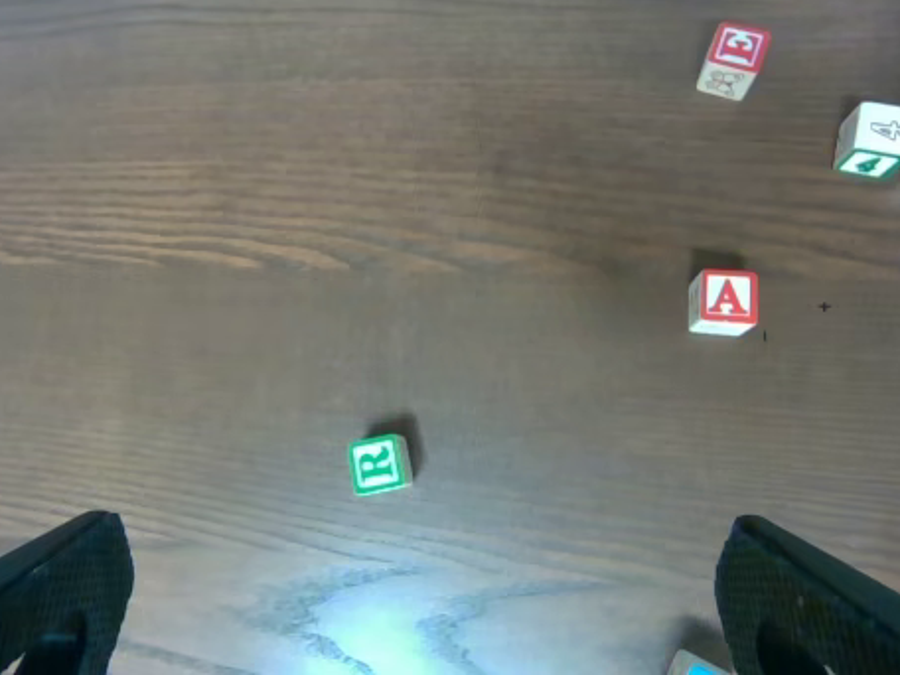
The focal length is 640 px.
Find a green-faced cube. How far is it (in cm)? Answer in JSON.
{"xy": [879, 129], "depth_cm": 35.9}
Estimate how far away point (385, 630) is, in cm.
37.1
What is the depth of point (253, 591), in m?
0.388
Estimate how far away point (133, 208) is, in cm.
46.3
